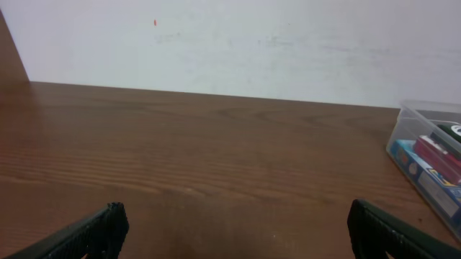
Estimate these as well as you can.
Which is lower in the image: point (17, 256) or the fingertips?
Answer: point (17, 256)
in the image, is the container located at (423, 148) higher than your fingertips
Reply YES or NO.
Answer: YES
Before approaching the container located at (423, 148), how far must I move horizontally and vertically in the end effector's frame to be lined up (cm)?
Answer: right: 29.6, down: 11.1
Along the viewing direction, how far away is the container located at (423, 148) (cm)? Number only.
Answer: 35.8
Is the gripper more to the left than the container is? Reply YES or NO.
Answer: YES
